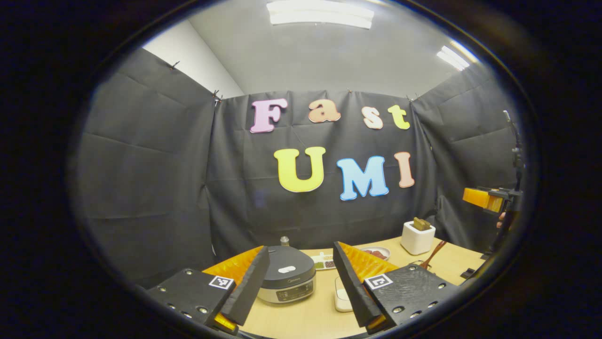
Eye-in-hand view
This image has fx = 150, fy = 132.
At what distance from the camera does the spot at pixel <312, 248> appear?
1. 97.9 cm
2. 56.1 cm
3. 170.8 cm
1. 97.9 cm
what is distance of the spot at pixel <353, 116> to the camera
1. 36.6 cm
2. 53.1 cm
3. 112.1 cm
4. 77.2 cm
3. 112.1 cm
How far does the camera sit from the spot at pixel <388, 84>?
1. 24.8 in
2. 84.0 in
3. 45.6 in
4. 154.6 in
2. 84.0 in
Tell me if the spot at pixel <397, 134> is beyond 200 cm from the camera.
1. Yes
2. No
2. No
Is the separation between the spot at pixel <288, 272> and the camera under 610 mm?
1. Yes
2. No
1. Yes
